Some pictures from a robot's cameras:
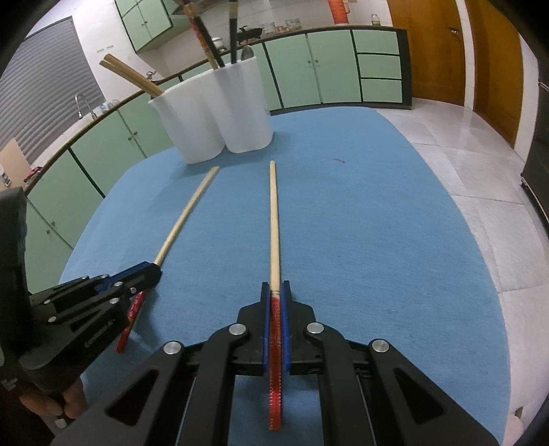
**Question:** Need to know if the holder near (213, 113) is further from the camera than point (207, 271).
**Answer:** yes

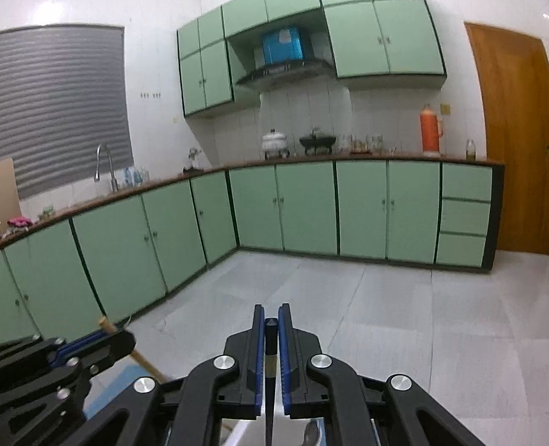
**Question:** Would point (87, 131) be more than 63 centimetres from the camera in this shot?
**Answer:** yes

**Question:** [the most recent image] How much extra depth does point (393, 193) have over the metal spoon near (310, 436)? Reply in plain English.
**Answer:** Point (393, 193) is farther from the camera than the metal spoon near (310, 436) by 139.9 centimetres.

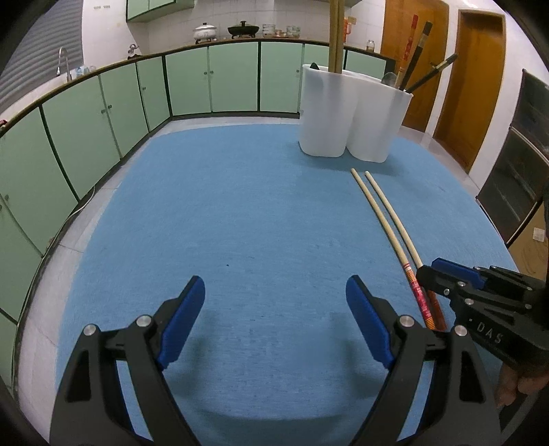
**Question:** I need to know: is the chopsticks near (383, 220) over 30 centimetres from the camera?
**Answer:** no

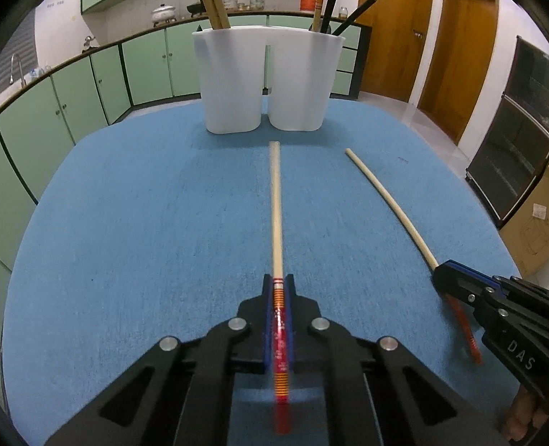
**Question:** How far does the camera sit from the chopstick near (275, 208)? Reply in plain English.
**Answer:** Seen from the camera, the chopstick near (275, 208) lies at a depth of 15.9 centimetres.

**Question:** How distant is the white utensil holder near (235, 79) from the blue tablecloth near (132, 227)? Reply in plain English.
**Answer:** Going straight from the blue tablecloth near (132, 227) to the white utensil holder near (235, 79) covers 16.3 centimetres.

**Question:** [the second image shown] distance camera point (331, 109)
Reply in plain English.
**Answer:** From where the picture was taken, point (331, 109) is about 208.2 centimetres away.

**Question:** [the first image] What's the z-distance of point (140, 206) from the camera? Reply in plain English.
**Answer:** The distance between the lens and point (140, 206) is 26.1 centimetres.

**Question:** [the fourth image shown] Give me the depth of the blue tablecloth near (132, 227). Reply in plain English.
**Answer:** The depth of the blue tablecloth near (132, 227) is 14.6 centimetres.

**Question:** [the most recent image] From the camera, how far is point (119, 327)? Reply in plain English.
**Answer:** Point (119, 327) appears at a camera distance of 9.8 centimetres.

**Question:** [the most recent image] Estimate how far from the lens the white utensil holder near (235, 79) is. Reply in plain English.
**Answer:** Along the camera's viewing axis, the white utensil holder near (235, 79) is 18.0 centimetres out.

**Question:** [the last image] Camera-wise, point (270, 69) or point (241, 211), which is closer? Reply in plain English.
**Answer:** Checking point (270, 69) against point (241, 211), the one with less depth is point (241, 211).

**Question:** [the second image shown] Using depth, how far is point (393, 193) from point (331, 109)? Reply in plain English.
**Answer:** A straight line from point (393, 193) to point (331, 109) would be 99.1 centimetres long.

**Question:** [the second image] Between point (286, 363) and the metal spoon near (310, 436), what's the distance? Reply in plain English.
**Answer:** The 3D distance between point (286, 363) and the metal spoon near (310, 436) comes to 17.0 centimetres.

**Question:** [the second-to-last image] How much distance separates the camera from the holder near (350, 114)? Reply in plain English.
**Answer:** Measured from the camera, the holder near (350, 114) is 23.1 centimetres away.

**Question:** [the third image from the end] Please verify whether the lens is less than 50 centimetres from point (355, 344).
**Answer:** no

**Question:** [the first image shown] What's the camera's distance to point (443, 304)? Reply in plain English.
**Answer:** Along the camera's viewing axis, point (443, 304) is 9.1 centimetres out.

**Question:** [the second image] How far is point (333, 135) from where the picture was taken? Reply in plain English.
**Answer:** The camera sees point (333, 135) at a depth of 194.3 centimetres.

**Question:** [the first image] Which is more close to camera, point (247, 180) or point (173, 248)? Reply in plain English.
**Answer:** Between point (247, 180) and point (173, 248), the one closer to the camera is point (173, 248).

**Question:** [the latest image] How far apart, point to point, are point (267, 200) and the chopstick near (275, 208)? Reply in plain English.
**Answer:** Point (267, 200) and the chopstick near (275, 208) sit about 1.2 centimetres from each other.

